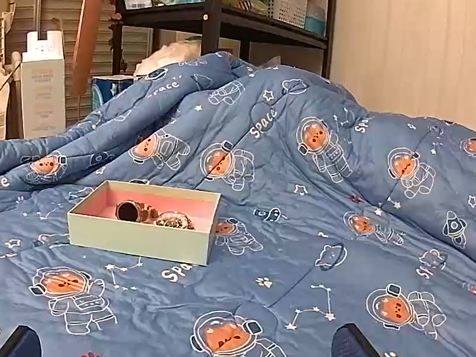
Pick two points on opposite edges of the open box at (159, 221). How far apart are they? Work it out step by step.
Real span ≈ 22.3 cm
Opposite edges: (71, 209), (214, 230)
Apparent span = √((214 - 71)² + (230 - 209)²) = 145 px
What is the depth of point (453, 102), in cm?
106.6
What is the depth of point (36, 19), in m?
1.515
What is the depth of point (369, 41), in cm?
125.8
